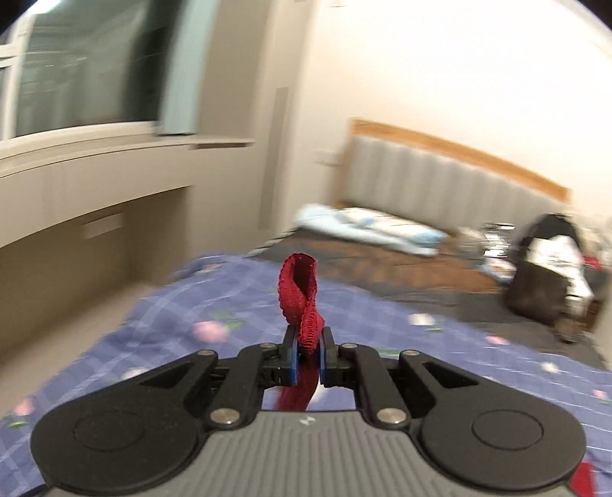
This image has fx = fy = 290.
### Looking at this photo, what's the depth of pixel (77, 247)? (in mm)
Roughly 1111 mm from the viewpoint.

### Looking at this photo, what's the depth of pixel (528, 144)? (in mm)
Roughly 1330 mm from the viewpoint.

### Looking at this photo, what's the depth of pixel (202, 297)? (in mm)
Roughly 556 mm from the viewpoint.

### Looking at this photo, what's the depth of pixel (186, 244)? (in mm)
Roughly 1262 mm from the viewpoint.

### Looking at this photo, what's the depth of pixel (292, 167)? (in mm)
Roughly 2013 mm from the viewpoint.

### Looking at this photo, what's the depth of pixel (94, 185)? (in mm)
Roughly 699 mm from the viewpoint.

